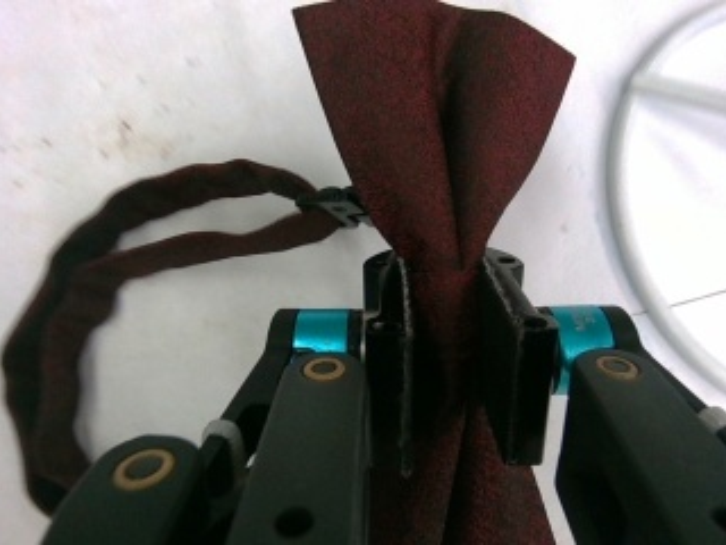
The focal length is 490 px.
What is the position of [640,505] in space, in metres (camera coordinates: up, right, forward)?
(-0.023, 0.028, 0.047)

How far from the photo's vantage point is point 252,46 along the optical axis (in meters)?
0.15

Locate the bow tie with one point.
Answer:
[429,103]

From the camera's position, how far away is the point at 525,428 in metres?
0.07

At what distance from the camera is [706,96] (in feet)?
0.49

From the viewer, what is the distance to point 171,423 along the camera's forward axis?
5.12 inches

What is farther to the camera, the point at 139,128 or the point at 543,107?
the point at 139,128

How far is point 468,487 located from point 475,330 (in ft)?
0.09

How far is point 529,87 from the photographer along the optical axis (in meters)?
0.08

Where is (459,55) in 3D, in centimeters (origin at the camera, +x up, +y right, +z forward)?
(3.7, 1.7, 8.4)

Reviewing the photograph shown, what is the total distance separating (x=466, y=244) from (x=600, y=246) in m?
0.08

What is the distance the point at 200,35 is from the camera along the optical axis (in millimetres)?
148

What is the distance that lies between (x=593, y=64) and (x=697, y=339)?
0.290 feet

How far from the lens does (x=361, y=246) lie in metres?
0.14

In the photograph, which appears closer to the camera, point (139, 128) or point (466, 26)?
point (466, 26)

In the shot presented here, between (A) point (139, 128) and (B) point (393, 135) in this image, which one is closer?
(B) point (393, 135)

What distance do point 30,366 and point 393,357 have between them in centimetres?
10.9

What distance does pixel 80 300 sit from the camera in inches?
5.28
